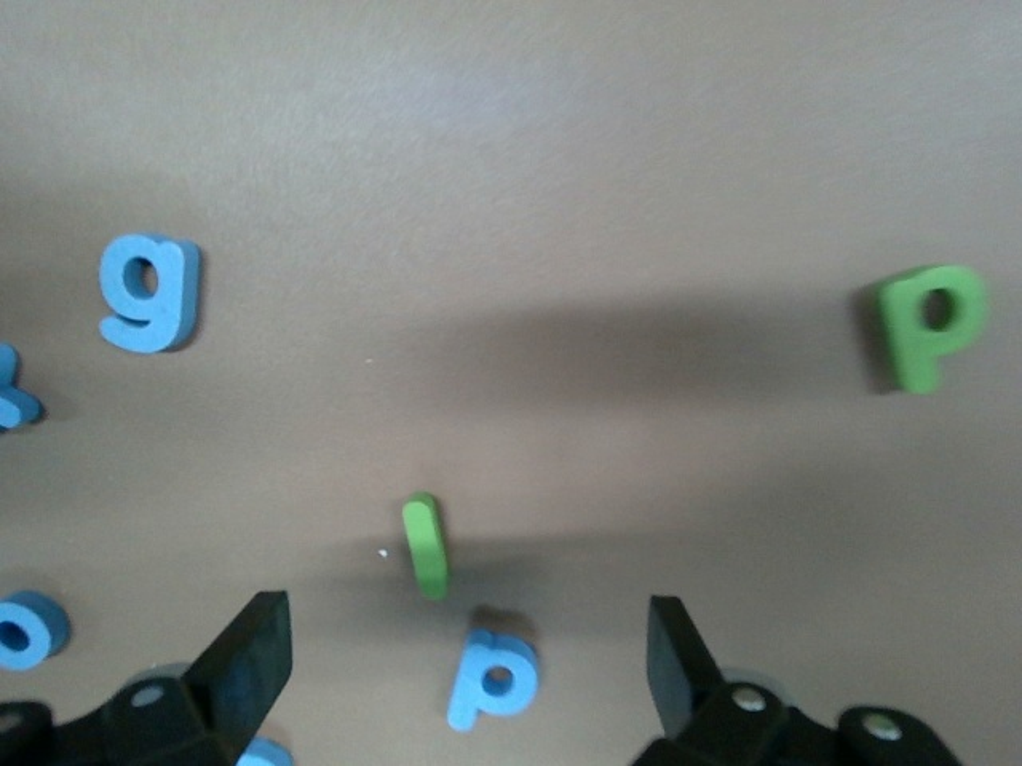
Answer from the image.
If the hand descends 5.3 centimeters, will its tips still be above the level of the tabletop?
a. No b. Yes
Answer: a.
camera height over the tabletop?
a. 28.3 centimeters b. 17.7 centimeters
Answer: b.
